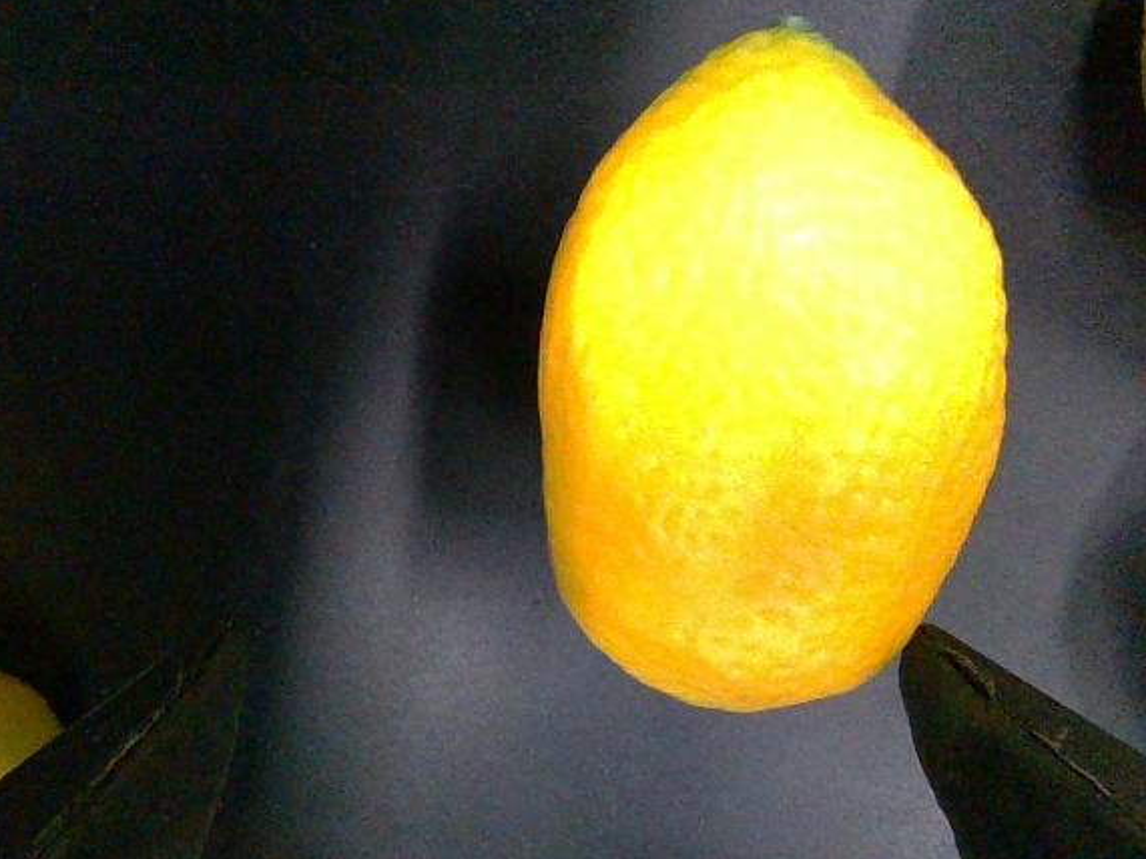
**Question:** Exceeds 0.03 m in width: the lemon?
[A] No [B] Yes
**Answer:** B

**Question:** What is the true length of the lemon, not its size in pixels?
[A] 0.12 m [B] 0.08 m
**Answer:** B

